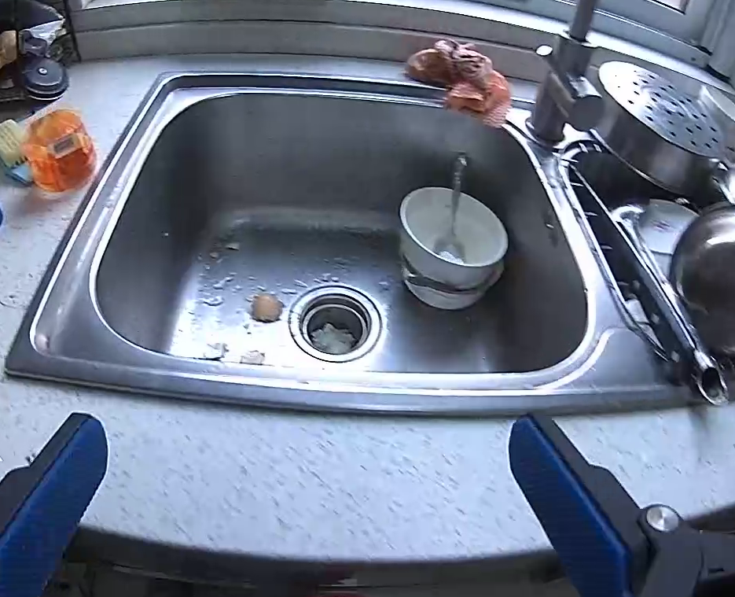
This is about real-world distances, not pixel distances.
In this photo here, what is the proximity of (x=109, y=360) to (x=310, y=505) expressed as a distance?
0.505 ft

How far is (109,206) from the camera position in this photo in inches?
14.19

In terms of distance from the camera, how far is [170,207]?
0.493 m

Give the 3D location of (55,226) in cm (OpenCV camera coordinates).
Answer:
(-25.7, -5.8, 33.5)

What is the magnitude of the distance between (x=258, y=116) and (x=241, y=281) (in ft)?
0.658

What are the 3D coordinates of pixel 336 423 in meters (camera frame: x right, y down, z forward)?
(-0.017, 0.072, 0.269)

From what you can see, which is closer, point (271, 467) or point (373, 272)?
point (271, 467)

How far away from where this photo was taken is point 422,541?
0.232 metres

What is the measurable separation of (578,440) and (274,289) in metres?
0.401

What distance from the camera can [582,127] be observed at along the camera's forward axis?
43.6cm

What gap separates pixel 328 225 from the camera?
0.642m

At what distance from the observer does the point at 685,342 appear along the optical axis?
302 mm

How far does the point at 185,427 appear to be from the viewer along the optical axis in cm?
25.3

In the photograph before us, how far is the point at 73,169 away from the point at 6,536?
38.0 centimetres

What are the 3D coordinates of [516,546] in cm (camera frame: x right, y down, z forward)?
(8.6, 13.7, 23.4)

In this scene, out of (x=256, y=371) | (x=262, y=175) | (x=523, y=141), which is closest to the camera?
(x=256, y=371)

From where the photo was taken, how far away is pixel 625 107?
469 mm

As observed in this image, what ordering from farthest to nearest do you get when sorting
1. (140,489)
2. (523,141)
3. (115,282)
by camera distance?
1. (523,141)
2. (115,282)
3. (140,489)

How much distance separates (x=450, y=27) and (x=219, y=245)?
422 millimetres

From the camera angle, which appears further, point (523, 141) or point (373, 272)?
point (373, 272)

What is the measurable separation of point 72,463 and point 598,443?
0.961 feet

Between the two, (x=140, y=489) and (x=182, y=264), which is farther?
(x=182, y=264)

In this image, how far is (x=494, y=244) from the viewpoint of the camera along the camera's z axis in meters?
0.532
